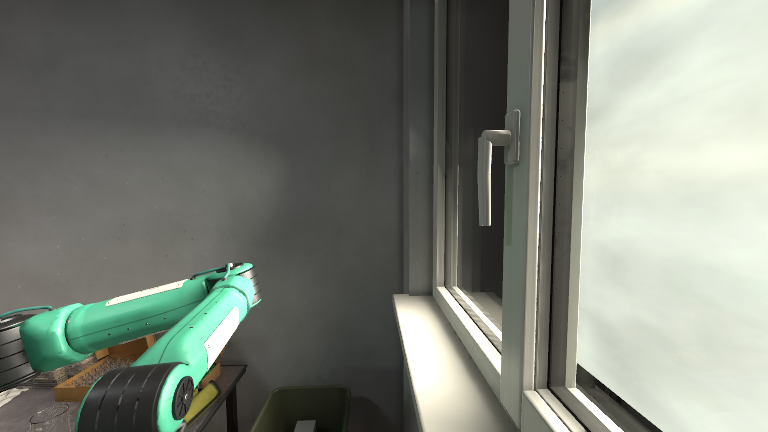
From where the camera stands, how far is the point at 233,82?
1124 millimetres

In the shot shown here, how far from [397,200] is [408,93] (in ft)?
1.35

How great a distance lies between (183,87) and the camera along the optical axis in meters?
1.12

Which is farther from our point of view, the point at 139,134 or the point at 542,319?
the point at 139,134

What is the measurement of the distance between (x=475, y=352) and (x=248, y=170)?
1.04m

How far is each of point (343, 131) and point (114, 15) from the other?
3.183 ft

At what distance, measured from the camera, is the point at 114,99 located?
3.636ft

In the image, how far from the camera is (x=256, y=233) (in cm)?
116.7

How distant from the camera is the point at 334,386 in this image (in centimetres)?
113.8

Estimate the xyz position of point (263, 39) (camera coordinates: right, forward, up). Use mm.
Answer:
(-476, 1119, 697)

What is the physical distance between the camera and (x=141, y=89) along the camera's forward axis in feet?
3.64

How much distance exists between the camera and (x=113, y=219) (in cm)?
113.8

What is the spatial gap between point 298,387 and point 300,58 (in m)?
1.31

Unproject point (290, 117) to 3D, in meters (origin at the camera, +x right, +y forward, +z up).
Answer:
(-0.377, 1.143, 0.397)

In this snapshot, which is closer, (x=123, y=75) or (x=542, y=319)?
(x=542, y=319)

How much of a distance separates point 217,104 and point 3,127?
816mm

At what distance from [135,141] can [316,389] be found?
1218 millimetres

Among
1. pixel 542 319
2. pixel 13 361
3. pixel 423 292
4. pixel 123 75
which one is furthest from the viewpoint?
pixel 123 75

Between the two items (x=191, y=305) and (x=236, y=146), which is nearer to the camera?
(x=191, y=305)

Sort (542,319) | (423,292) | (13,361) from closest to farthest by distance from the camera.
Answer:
(542,319)
(13,361)
(423,292)

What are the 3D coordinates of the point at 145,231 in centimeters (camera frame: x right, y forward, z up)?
(-96.4, 114.6, -6.3)

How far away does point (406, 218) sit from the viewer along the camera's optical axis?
109.0 cm

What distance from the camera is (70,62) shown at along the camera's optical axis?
1.09m
